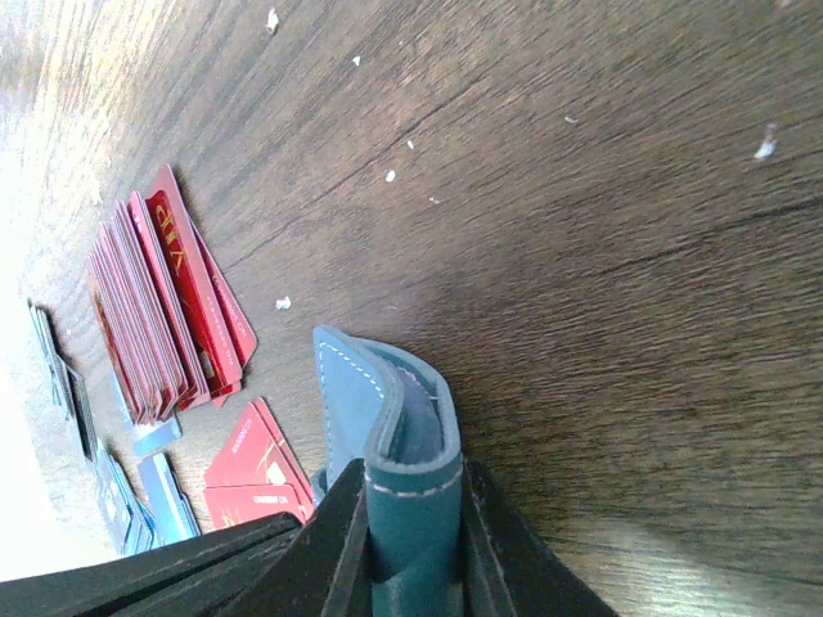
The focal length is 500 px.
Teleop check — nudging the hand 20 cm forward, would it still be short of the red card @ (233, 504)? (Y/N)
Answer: N
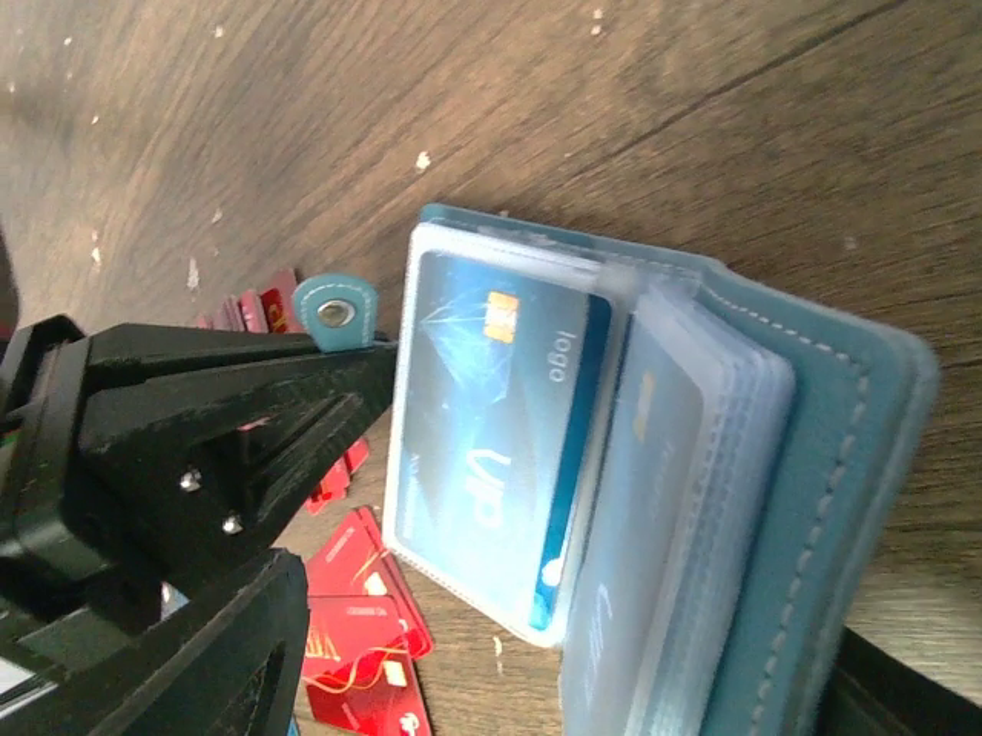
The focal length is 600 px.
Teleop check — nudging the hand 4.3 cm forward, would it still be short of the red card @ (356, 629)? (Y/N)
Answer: Y
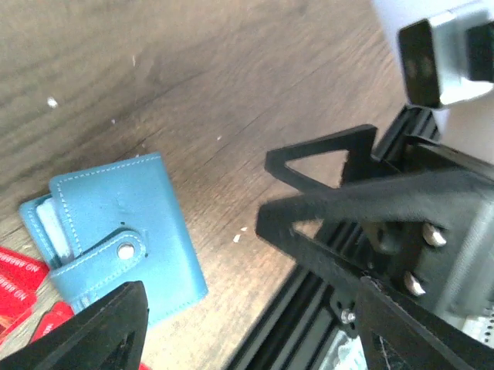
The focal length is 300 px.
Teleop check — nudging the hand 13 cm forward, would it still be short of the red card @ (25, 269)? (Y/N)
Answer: N
